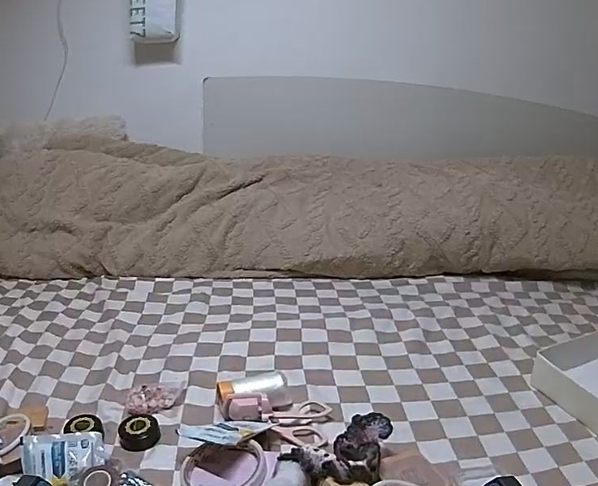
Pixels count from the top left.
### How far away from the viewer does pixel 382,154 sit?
126.2 cm.

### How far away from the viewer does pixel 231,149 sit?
125.5 cm.

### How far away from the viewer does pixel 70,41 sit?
115.6 cm.

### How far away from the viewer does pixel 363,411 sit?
57.5 cm.

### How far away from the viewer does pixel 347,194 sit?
105.0 cm.

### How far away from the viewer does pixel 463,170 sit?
106.7 cm.

